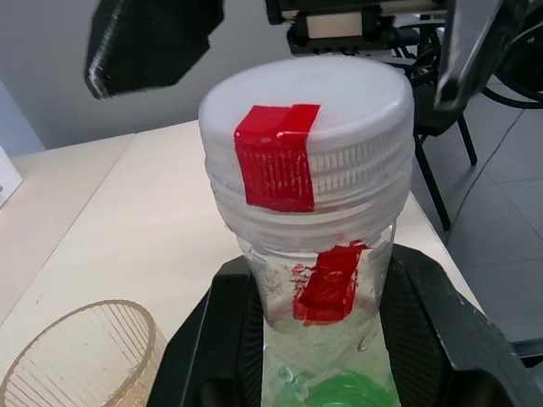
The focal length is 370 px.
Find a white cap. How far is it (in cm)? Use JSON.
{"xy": [359, 143], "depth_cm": 5.4}
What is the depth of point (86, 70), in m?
0.077
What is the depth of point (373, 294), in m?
0.077
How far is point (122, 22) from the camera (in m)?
0.080
